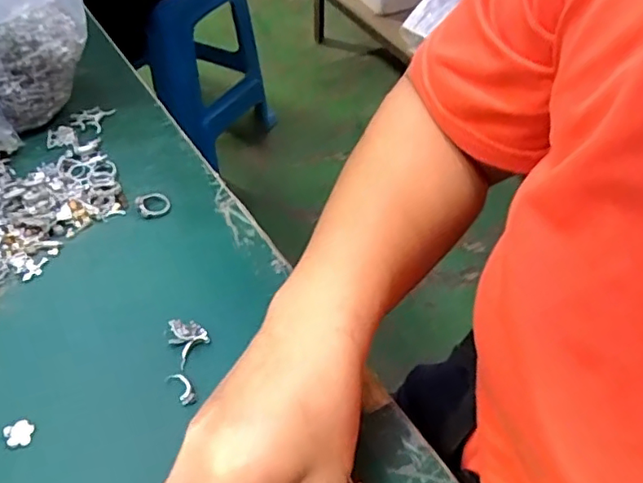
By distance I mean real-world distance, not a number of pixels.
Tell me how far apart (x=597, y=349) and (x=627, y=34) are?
0.341ft

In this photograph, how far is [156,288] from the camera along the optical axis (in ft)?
1.266

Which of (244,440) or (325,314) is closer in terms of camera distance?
(244,440)

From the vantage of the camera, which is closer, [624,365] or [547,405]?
[624,365]

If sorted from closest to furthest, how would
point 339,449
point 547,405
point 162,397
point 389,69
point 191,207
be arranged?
1. point 547,405
2. point 339,449
3. point 162,397
4. point 191,207
5. point 389,69

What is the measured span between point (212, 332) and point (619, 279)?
0.234 meters

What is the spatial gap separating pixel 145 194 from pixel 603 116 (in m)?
0.329

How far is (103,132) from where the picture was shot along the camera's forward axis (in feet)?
1.619

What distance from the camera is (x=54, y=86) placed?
1.550 feet

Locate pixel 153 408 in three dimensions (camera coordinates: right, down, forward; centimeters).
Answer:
(-9.6, 9.5, 32.8)

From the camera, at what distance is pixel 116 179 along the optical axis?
450 millimetres

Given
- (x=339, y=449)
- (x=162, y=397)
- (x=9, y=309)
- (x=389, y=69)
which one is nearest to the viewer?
(x=339, y=449)

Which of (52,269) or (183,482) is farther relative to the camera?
(52,269)

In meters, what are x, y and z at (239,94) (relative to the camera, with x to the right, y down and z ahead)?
(-0.199, -0.355, 1.404)

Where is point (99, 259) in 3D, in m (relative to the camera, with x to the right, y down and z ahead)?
(-0.156, 0.013, 0.403)

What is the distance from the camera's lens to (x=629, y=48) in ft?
0.632

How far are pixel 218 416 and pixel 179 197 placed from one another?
0.779 feet

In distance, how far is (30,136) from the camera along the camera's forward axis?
491mm

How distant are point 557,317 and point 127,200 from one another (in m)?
0.323

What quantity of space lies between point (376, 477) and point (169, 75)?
1.289 metres

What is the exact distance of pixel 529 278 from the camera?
22.9 centimetres

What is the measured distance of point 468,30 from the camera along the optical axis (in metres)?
0.284

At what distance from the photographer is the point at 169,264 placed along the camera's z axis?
39.9 centimetres
